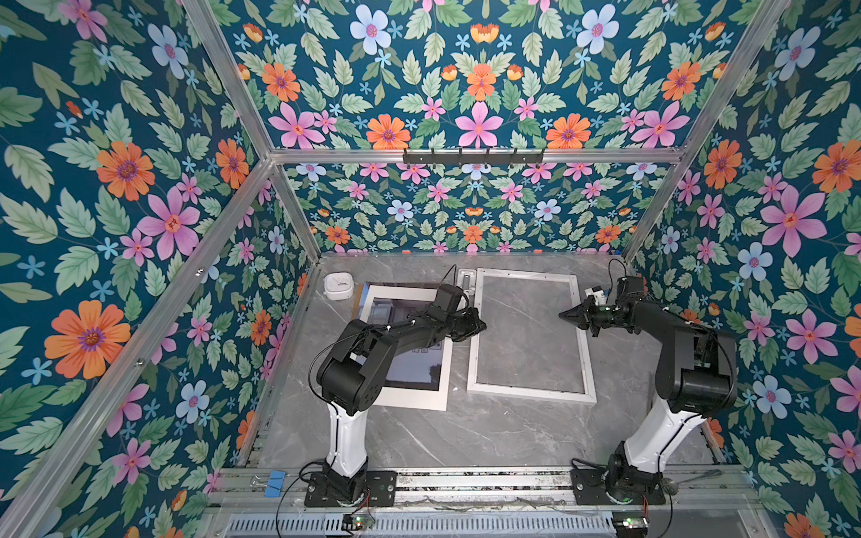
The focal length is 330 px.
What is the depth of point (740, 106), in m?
0.785
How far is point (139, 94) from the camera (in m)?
0.584
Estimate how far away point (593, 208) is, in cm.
111.1
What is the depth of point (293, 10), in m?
0.699
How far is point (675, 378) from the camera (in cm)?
51.1
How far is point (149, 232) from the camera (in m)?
0.607
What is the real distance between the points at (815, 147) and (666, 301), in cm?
53.6
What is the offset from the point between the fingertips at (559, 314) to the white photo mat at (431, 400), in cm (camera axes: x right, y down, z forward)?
-36.5, 23.1, -4.7
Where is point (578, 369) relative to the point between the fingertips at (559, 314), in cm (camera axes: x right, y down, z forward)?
4.9, 15.4, -1.5
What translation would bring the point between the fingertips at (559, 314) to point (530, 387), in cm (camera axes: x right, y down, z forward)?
-9.2, 19.9, -3.3
